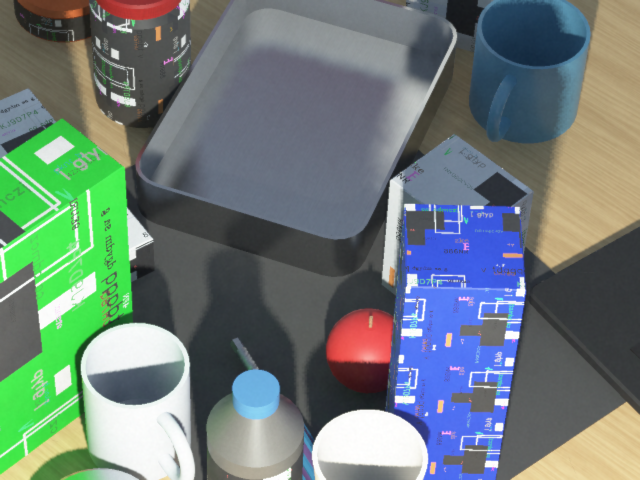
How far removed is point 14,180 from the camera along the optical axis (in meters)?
1.37

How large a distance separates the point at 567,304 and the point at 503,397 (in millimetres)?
201

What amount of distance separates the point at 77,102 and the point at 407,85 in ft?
0.87

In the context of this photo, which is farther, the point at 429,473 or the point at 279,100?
the point at 279,100

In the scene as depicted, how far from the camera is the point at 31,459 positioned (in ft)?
4.91

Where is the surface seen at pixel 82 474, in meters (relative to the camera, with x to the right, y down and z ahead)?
(-0.159, 0.157, 1.446)

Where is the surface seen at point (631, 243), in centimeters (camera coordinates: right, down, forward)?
(23.5, 0.3, 162.6)

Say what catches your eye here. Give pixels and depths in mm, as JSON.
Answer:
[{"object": "box", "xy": [457, 332], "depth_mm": 1351}, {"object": "bottle", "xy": [255, 432], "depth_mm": 1374}]

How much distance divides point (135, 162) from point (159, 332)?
0.833 ft

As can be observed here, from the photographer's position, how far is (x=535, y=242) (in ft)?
5.39

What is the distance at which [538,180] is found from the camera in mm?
1684

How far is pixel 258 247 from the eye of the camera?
1.61 m

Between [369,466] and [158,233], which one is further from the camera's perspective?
[158,233]

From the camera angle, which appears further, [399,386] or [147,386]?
[147,386]

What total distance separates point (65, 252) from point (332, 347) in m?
0.23

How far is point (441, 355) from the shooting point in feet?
4.49

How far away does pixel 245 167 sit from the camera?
1.68m

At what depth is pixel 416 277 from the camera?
1323 millimetres
